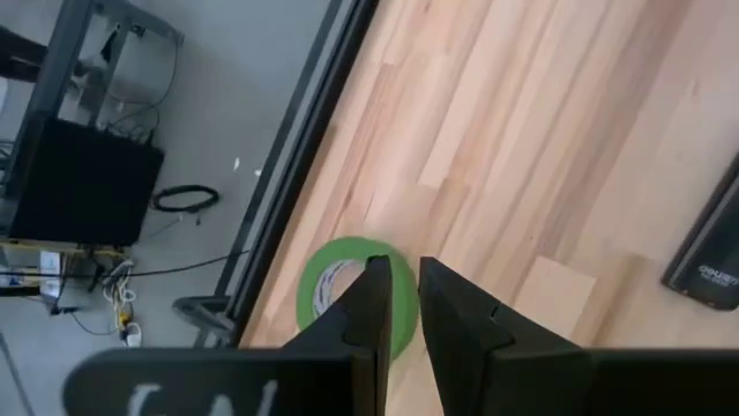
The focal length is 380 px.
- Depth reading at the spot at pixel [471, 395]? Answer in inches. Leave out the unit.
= 2.6
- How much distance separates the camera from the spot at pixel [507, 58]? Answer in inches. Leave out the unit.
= 12.7
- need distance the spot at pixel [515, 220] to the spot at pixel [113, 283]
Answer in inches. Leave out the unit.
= 101.7
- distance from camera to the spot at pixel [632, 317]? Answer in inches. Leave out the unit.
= 9.7
